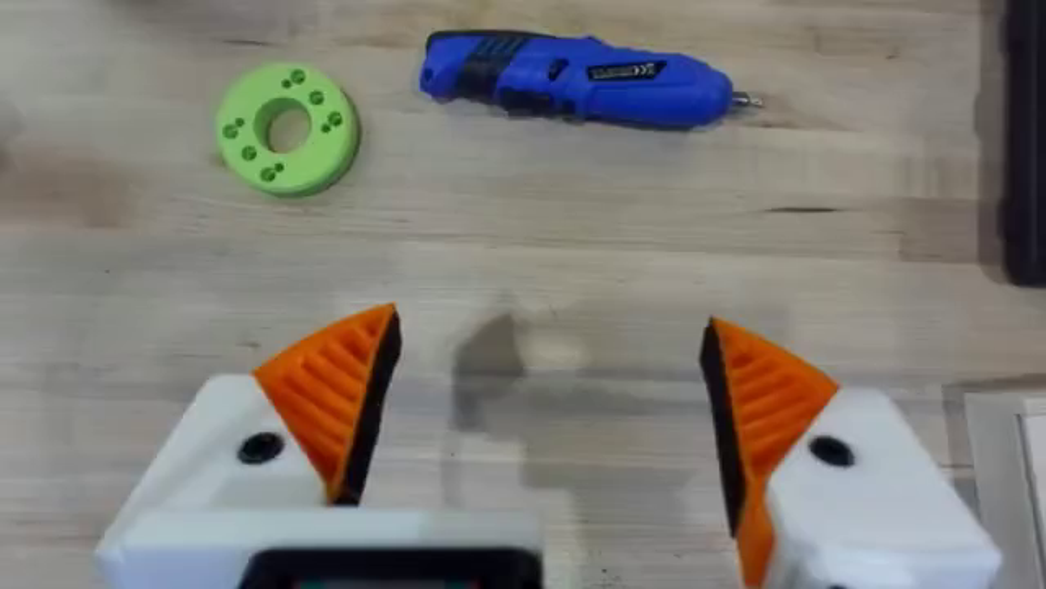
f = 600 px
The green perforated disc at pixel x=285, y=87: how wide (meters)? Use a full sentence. Side to side, the width of the green perforated disc at pixel x=285, y=87 is about 0.092 m.
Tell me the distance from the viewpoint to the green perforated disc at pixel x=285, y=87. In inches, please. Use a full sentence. From the lens, the green perforated disc at pixel x=285, y=87 is about 15.8 in away.
